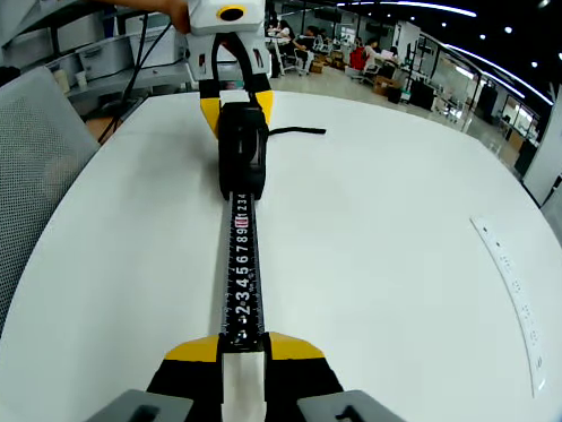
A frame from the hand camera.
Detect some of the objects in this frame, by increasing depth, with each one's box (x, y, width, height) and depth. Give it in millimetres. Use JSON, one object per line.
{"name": "gray metal shelf", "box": [67, 61, 175, 42], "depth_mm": 866}
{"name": "white plastic bin", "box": [76, 35, 57, 46], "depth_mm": 919}
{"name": "white plastic bin", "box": [130, 27, 53, 41], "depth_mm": 950}
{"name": "cardboard box", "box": [373, 76, 27, 20], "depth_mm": 3253}
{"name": "red backpack", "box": [349, 48, 17, 22], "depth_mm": 3564}

